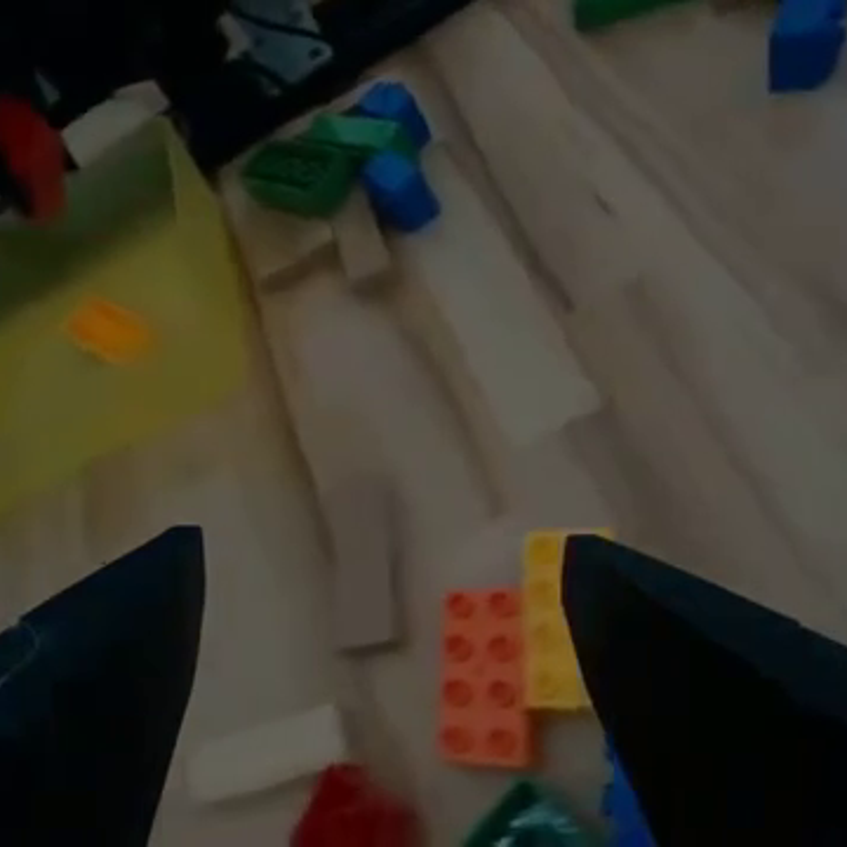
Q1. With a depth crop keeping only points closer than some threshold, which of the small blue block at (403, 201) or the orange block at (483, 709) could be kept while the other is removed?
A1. the orange block

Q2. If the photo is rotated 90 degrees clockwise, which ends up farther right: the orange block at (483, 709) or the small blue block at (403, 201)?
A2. the small blue block

